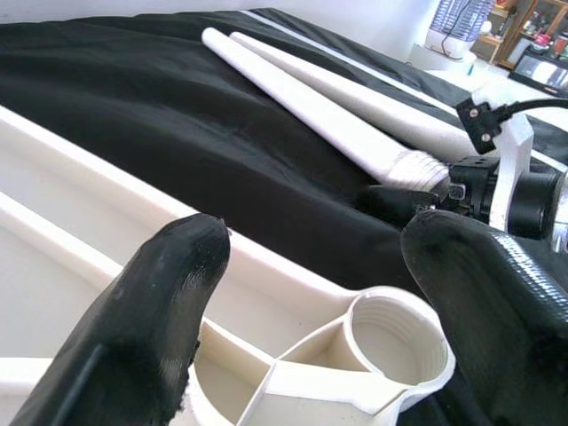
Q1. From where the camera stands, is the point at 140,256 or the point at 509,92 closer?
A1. The point at 140,256.

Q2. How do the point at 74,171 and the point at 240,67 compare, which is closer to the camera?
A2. The point at 74,171.

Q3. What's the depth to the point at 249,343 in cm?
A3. 18.4 cm.

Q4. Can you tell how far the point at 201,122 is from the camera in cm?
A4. 38.4 cm.

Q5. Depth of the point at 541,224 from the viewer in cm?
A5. 23.1 cm.

